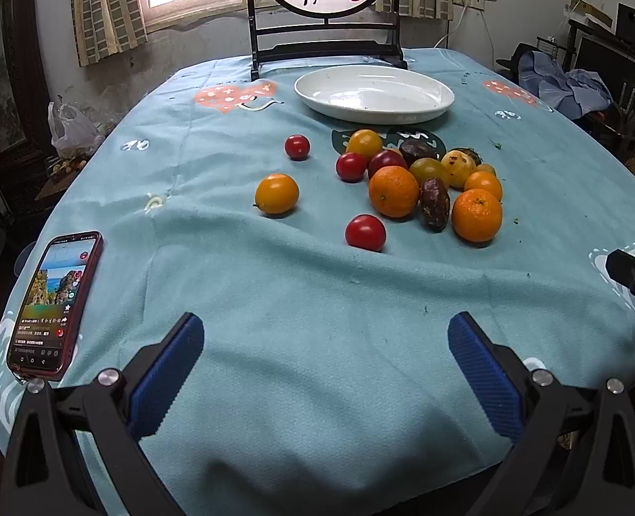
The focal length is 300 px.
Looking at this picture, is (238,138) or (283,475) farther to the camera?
(238,138)

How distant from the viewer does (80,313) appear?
0.624 ft

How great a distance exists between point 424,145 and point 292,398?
29.0 cm

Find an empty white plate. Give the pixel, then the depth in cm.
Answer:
(374,93), 45.6 cm

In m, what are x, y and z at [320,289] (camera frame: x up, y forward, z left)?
(-0.022, 0.210, -0.002)

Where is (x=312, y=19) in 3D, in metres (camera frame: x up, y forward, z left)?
(0.994, 0.973, 0.029)

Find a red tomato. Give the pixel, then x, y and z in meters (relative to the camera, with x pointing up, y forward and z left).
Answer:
(365, 232), at (0.019, 0.220, -0.035)

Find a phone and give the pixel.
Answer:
[56, 304]

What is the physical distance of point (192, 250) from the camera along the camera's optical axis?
239mm

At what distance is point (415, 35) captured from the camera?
1.027 meters

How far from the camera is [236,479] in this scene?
4.84 inches

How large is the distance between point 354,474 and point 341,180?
0.258 meters

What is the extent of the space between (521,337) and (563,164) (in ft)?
1.046

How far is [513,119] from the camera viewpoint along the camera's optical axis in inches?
15.33

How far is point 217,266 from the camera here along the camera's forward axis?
22.8 cm

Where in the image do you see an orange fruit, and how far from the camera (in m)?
(277, 194), 0.251 m

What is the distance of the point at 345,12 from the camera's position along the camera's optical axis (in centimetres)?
51.1

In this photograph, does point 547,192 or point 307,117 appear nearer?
point 547,192

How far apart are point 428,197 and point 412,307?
0.093 metres

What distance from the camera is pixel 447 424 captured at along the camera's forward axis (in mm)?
131

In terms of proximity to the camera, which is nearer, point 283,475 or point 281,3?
point 283,475
